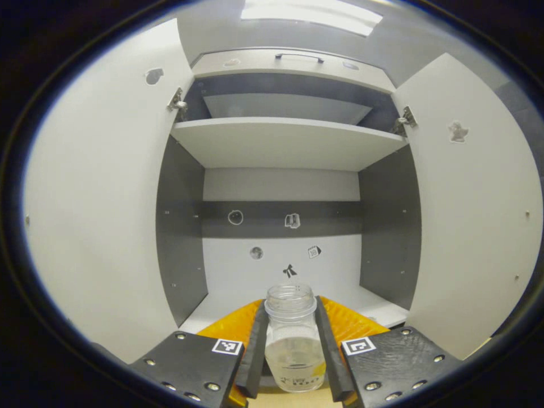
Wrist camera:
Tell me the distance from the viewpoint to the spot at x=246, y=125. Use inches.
12 in.
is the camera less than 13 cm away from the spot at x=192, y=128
Nope.
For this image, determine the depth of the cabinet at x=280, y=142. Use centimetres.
38 cm.
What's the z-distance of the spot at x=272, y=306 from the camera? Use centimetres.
11 cm.
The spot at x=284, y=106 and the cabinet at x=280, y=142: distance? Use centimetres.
17 cm.
